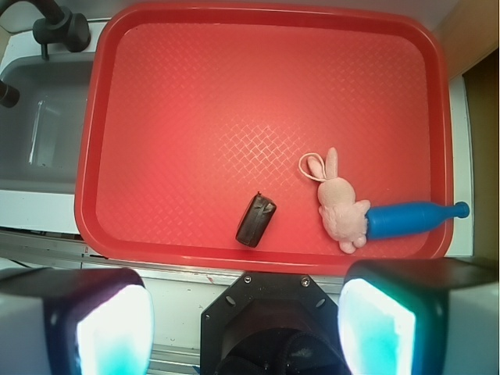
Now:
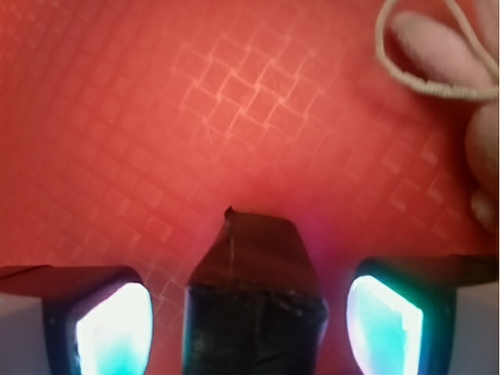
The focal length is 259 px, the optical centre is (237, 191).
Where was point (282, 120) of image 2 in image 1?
[275, 173]
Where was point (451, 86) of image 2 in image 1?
[315, 176]
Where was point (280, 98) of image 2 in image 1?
[276, 167]
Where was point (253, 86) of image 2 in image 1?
[270, 162]
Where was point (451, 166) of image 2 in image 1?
[316, 197]
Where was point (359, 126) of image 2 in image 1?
[294, 180]
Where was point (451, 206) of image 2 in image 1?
[314, 208]
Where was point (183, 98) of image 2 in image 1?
[251, 159]
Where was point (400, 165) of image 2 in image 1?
[302, 193]
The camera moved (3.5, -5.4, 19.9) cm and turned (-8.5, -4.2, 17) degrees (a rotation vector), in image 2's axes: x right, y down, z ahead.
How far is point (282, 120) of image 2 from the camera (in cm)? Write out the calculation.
Same point in image 1: (275, 173)
Lens distortion: small
Corrected for the turn = (275, 173) rotated by (8.5, 4.2, -17) degrees = (283, 120)
Parallax in x = 283 - 282 = 1 px, too small to triangulate
Depth by eye ≈ 7.6 cm
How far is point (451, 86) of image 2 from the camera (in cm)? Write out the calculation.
Same point in image 1: (315, 176)
Lens distortion: too large to triangulate
Depth by eye ≈ 5.7 cm
